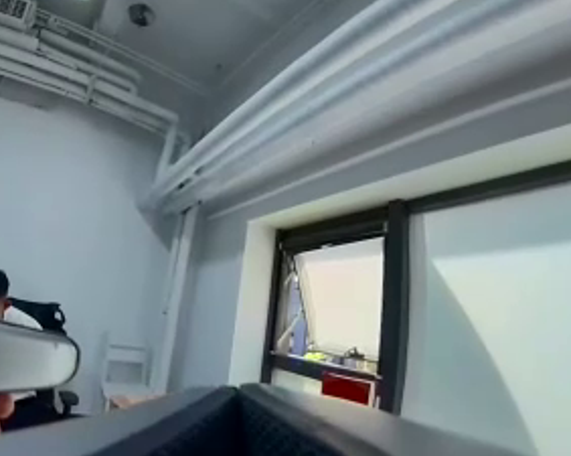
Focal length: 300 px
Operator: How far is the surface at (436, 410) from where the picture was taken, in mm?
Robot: Close to 1180 millimeters.
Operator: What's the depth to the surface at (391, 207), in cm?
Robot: About 155.2 centimeters from the camera.
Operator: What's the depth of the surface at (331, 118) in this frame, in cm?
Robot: Estimated at 124.9 centimeters.
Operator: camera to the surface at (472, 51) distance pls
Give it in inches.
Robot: Somewhere near 32.9 inches.
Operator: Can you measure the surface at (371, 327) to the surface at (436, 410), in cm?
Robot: Approximately 61.0 centimeters.
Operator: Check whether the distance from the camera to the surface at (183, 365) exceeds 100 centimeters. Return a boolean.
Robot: True
